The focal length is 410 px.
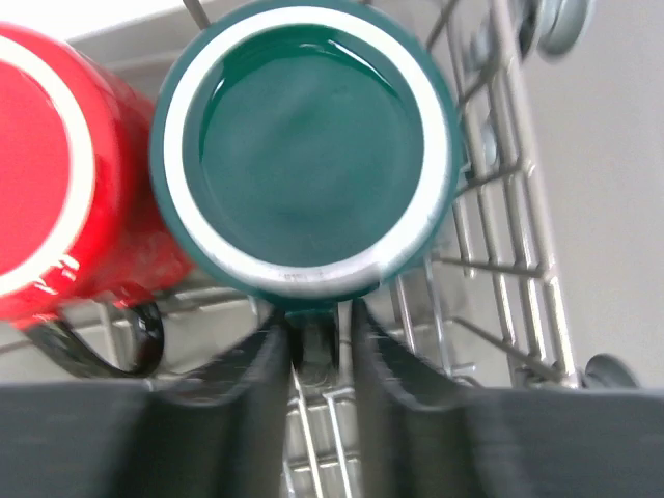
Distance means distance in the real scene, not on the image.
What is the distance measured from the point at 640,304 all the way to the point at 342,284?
18.9 cm

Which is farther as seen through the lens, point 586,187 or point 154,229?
point 586,187

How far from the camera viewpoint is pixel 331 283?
96 millimetres

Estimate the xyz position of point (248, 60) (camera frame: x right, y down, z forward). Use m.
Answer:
(-0.021, -0.048, 0.100)

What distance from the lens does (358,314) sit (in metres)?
0.124

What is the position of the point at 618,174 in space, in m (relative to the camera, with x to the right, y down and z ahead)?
(0.145, -0.039, 0.203)

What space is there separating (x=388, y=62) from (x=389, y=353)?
0.070 meters

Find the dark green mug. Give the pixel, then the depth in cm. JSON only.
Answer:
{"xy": [306, 145], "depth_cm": 10.1}

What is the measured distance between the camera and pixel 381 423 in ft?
0.213

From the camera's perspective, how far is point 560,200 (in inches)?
7.96

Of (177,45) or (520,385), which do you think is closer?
(520,385)

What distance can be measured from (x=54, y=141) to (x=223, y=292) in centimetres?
10.6

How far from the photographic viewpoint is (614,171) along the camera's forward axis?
0.203 m

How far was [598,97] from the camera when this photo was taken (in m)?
0.202

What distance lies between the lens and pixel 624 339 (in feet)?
0.670

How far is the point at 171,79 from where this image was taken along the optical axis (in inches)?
3.94

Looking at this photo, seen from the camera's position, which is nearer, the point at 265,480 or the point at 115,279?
the point at 265,480

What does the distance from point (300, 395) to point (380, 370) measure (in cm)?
12.3
